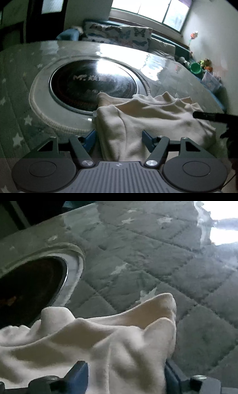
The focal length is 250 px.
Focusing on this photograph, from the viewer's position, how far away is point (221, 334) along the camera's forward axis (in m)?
0.18

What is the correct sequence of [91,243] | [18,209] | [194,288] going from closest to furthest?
[194,288]
[91,243]
[18,209]

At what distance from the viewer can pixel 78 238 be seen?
1.474 ft

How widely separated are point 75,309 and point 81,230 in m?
0.24

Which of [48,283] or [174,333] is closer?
[174,333]

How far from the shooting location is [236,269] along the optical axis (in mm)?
223

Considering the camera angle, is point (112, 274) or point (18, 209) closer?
point (112, 274)

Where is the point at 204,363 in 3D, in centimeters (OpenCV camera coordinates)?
(6.0, 4.6, 16.5)

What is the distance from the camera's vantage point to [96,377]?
0.482ft

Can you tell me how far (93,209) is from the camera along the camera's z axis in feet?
1.80

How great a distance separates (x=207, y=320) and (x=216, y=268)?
68 mm

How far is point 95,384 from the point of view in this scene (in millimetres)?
142

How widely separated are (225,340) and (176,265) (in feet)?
0.37

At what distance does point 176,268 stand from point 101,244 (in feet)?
0.52

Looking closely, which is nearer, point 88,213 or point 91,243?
point 91,243

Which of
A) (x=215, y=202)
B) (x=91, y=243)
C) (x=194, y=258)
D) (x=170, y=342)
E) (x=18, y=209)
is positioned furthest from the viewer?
(x=18, y=209)

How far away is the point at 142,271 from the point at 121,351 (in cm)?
14.3

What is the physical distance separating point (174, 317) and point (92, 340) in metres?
0.07

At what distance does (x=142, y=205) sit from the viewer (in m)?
0.45

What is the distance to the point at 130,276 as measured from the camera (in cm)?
28.3

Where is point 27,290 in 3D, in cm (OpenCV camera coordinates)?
(-14.2, -1.1, 37.5)

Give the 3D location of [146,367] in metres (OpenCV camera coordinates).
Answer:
(0.016, 0.041, 0.143)

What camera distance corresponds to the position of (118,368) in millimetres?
147
